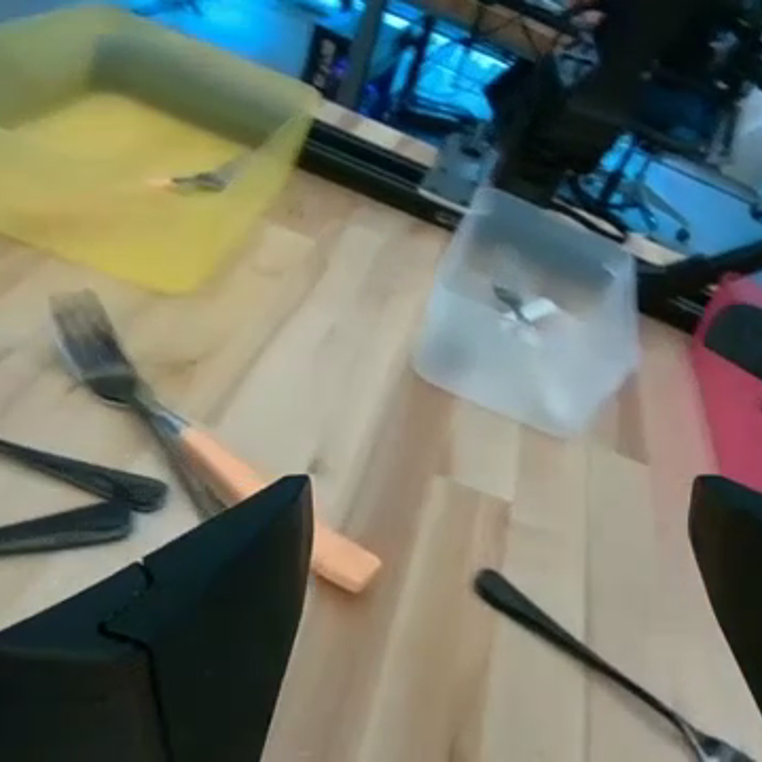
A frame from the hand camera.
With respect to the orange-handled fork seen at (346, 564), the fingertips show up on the right side of the frame.
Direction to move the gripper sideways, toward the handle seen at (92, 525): left.
